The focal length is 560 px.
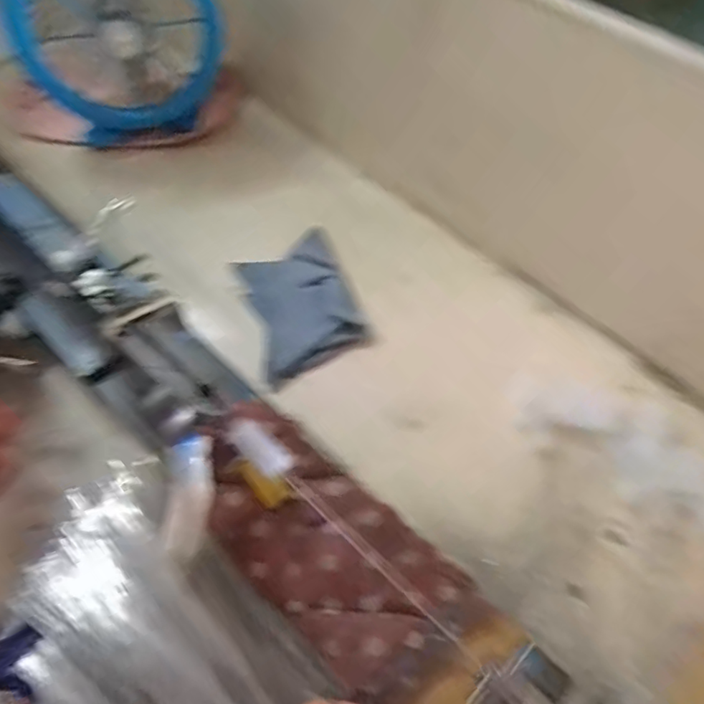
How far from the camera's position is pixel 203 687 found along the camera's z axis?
1.301ft

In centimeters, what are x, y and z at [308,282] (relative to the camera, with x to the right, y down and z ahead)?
(-4.7, -7.5, 60.9)

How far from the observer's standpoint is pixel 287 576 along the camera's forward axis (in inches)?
16.51

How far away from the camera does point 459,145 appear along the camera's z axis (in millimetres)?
852

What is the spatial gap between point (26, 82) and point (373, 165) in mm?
525

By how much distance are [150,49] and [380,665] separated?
711mm

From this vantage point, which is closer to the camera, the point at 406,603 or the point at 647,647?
the point at 406,603

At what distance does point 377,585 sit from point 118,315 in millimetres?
268

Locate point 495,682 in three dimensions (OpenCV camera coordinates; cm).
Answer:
(7.9, 18.3, 31.2)

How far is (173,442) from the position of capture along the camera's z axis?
38.2 centimetres

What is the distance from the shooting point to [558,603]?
465mm

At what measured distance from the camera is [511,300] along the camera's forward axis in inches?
23.78

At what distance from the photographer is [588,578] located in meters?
0.475

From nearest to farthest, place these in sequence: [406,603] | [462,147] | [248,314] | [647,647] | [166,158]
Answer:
[406,603] < [647,647] < [248,314] < [166,158] < [462,147]

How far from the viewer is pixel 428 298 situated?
603mm

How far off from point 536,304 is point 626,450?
0.604ft

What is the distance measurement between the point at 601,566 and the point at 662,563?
50mm

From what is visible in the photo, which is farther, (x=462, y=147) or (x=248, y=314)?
(x=462, y=147)

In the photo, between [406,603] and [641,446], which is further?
[641,446]

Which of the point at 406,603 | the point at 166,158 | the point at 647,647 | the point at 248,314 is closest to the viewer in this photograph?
the point at 406,603

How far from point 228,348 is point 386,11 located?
1.744 ft

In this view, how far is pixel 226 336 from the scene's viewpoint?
23.12 inches

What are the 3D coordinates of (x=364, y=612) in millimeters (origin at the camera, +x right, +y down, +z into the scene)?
(9, 185, 400)
